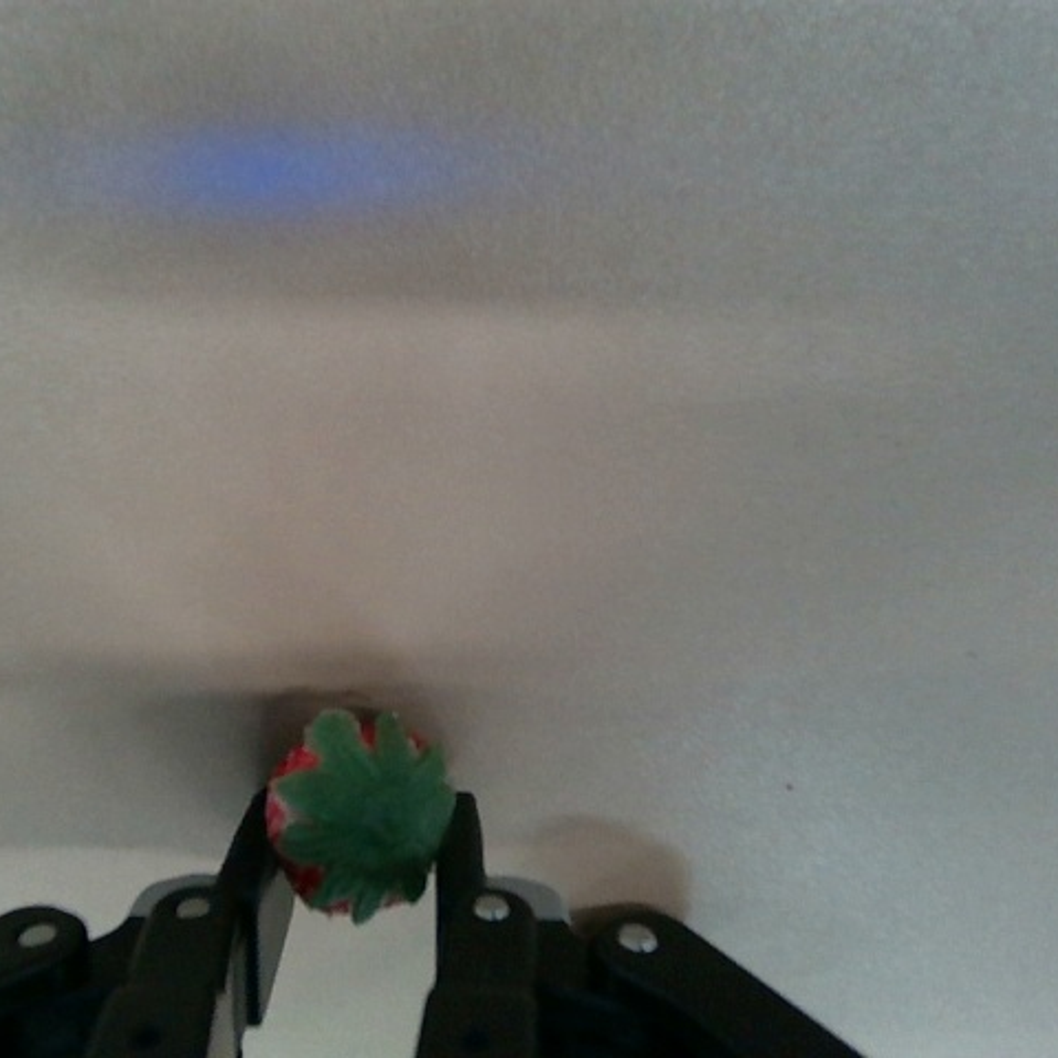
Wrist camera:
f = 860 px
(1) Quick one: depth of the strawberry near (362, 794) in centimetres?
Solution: 13.2
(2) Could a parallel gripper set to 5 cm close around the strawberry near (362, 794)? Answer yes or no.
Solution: yes
